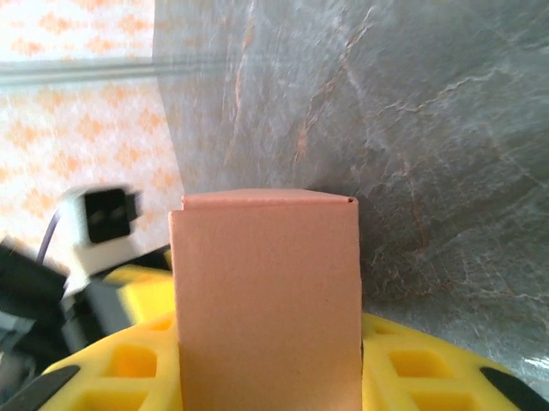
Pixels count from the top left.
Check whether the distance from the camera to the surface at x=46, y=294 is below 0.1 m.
No.

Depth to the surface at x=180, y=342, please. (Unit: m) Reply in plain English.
Roughly 0.074 m.

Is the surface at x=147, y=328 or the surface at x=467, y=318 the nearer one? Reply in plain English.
The nearer one is the surface at x=147, y=328.

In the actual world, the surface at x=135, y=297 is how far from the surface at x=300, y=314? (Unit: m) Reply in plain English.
Roughly 0.153 m.

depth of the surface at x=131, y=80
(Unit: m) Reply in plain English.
About 0.760 m from the camera.

